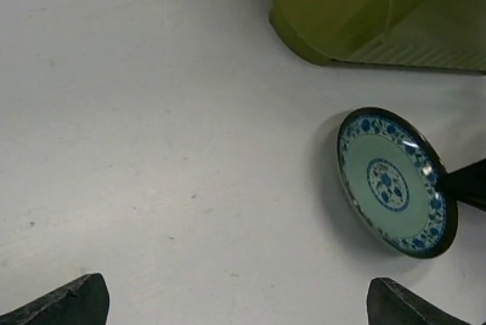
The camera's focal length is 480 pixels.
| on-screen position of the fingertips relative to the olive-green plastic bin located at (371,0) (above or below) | Below. |
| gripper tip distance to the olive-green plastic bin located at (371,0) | 293 mm. |
